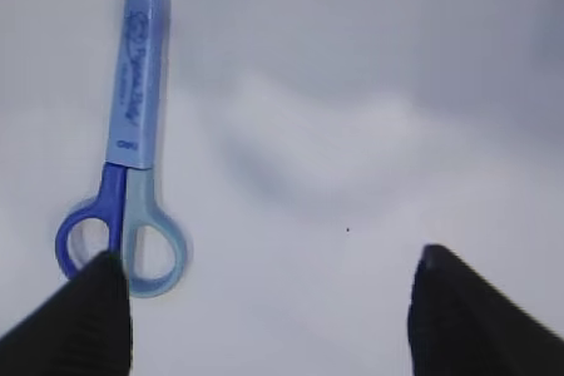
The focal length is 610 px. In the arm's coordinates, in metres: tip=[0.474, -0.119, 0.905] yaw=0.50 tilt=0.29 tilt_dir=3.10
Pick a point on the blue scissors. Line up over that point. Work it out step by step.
Blue scissors: pixel (132, 108)
Spot straight below the gripper: (335, 124)
Gap right in the image: about -0.075 m
Gap up in the image: about 0.005 m
Image right, in the arm's axes = (cos(yaw), sin(yaw)) = (cos(0.50), sin(0.50)) = (0.878, 0.479)
Image up, in the arm's axes = (-sin(yaw), cos(yaw)) = (-0.479, 0.878)
Move = gap right * image right + gap up * image up = -0.075 * (0.878, 0.479) + 0.005 * (-0.479, 0.878) = (-0.068, -0.032) m
Target = tip + move = (0.474, -0.119) + (-0.068, -0.032) = (0.406, -0.151) m
Distance to move = sqrt((-0.068)^2 + (-0.032)^2) = 0.075 m
Lined up to begin with (within 0.02 m)? 0.075 >= 0.02, so no
